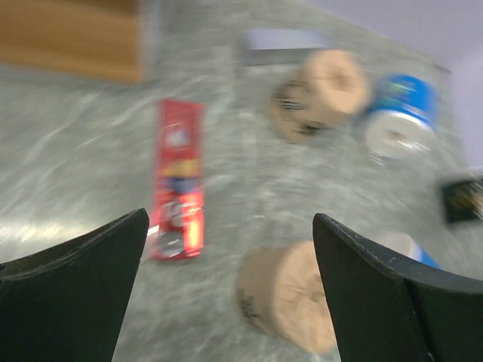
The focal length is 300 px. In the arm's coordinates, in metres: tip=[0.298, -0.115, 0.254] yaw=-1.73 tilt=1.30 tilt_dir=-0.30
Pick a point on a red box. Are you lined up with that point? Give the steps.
Red box: pixel (175, 235)
Spot straight below the gripper: (152, 260)
Offset right in the picture: about 0.022 m
Offset up in the picture: about 0.028 m
Picture right, in the arm's axes = (cos(yaw), sin(yaw)) = (cos(-1.73), sin(-1.73)) = (-0.159, -0.987)
Picture up, in the arm's axes = (-sin(yaw), cos(yaw)) = (0.987, -0.159)
Move = offset right * picture right + offset up * picture up = 0.022 * (-0.159, -0.987) + 0.028 * (0.987, -0.159) = (0.024, -0.026) m
Goal = tip + move = (0.298, -0.115) + (0.024, -0.026) = (0.322, -0.141) m
Distance to move = sqrt(0.024^2 + (-0.026)^2) = 0.035 m
Lined up (within 0.02 m)? 0.035 >= 0.02, so no
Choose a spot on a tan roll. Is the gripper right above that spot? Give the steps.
Tan roll: pixel (281, 296)
Spot straight below the gripper: (152, 260)
Offset right in the picture: about 0.113 m
Offset up in the picture: about -0.035 m
Picture right, in the arm's axes = (cos(yaw), sin(yaw)) = (cos(-1.73), sin(-1.73)) = (-0.159, -0.987)
Picture up, in the arm's axes = (-sin(yaw), cos(yaw)) = (0.987, -0.159)
Move = offset right * picture right + offset up * picture up = 0.113 * (-0.159, -0.987) + (-0.035) * (0.987, -0.159) = (-0.053, -0.106) m
Goal = tip + move = (0.298, -0.115) + (-0.053, -0.106) = (0.245, -0.221) m
Distance to move = sqrt((-0.053)^2 + (-0.106)^2) = 0.119 m
Lined up (within 0.02 m)? 0.119 >= 0.02, so no
